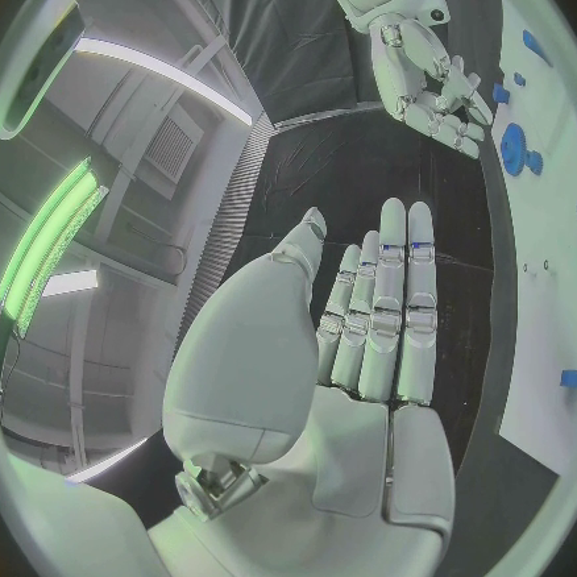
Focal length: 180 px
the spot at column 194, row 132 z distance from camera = 1.62 m.
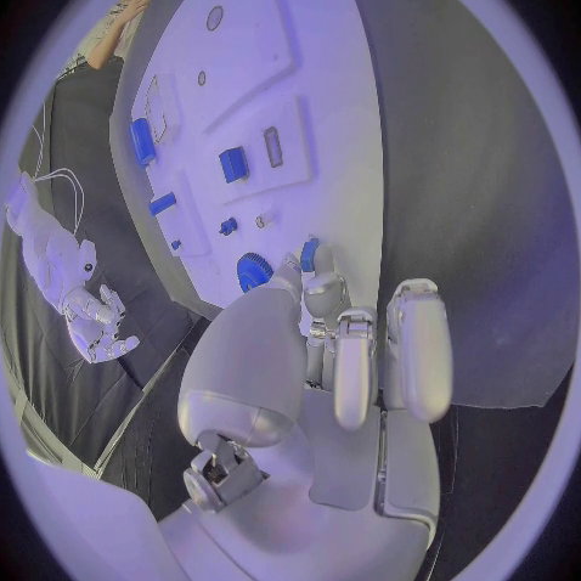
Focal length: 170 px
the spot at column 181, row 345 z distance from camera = 1.04 m.
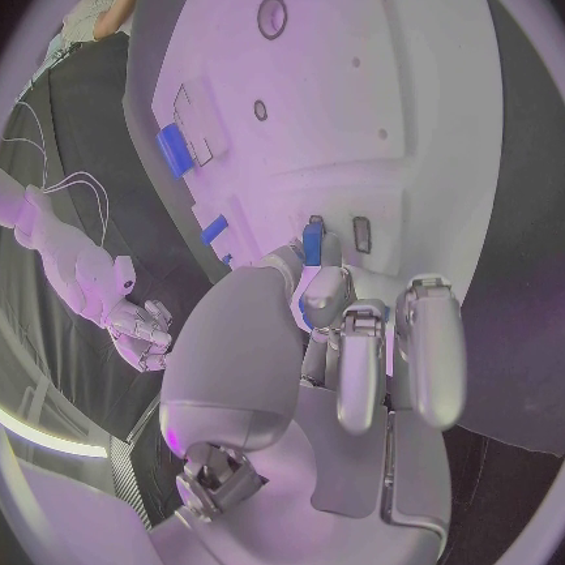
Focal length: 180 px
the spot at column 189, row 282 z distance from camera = 1.10 m.
